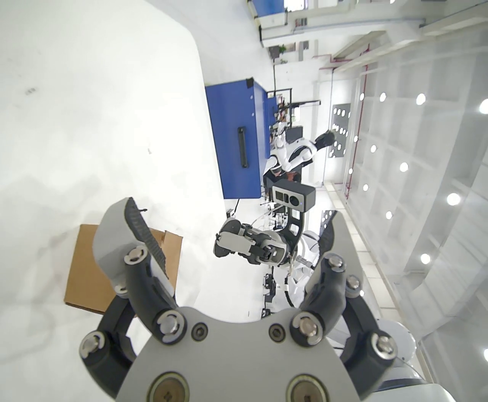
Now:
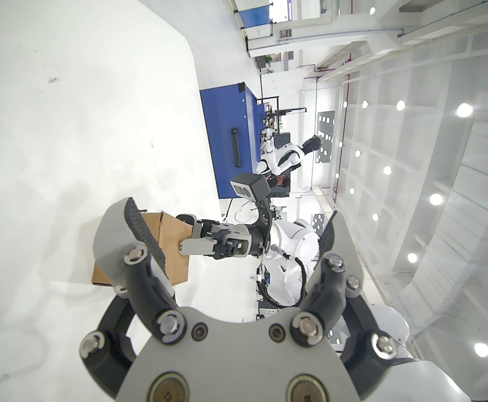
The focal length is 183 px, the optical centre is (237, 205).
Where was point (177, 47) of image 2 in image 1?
[181, 42]
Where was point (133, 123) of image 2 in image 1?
[130, 129]
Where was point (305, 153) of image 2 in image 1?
[317, 148]
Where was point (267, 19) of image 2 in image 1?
[282, 7]
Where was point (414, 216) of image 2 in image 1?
[429, 215]
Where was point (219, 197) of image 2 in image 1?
[225, 197]
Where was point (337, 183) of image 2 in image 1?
[350, 179]
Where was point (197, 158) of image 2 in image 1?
[201, 159]
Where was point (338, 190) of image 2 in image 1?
[351, 186]
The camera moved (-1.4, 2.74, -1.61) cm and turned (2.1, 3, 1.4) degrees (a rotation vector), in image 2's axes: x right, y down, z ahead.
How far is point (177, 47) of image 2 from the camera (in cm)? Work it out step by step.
Same point in image 1: (181, 42)
Lens distortion: too large to triangulate
Estimated depth ≈ 40.7 cm
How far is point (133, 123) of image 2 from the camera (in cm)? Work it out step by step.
Same point in image 1: (130, 129)
Lens distortion: small
With the camera's turn undone = (130, 129) rotated by (-2.1, -3, -1.4) degrees = (117, 137)
Disparity in x = 117 − 133 = -16 px
Pixels from centre = 117 − 237 = -120 px
Depth = (focal length × move right − pixels from centre × move ahead) / disparity = (183 × (-1.4) − (-120) × (-1.61)) / (-16) = (-256.2 − 193.2) / (-16) = -449.4 / (-16) = 28.1 cm
